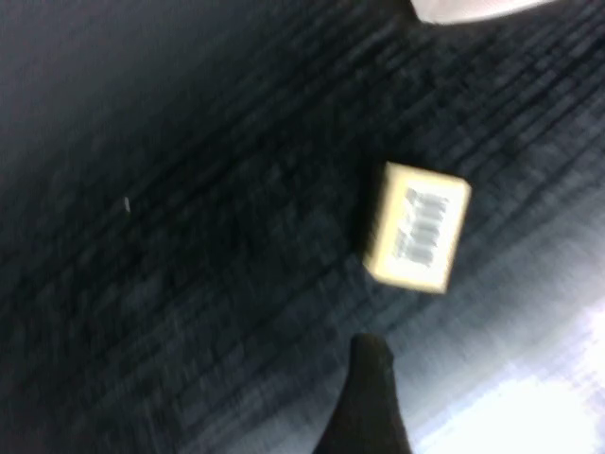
In this image, the depth of the eraser at (x=418, y=239) is roughly 171 millimetres.
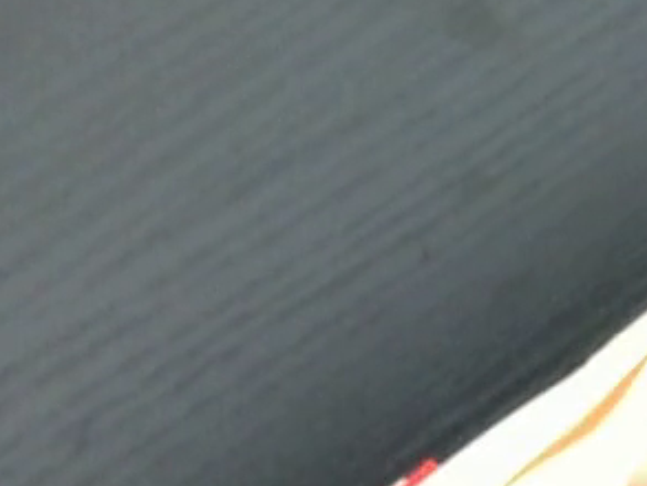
In this image, the depth of the spot at pixel (x=113, y=49) is roughly 276 millimetres.
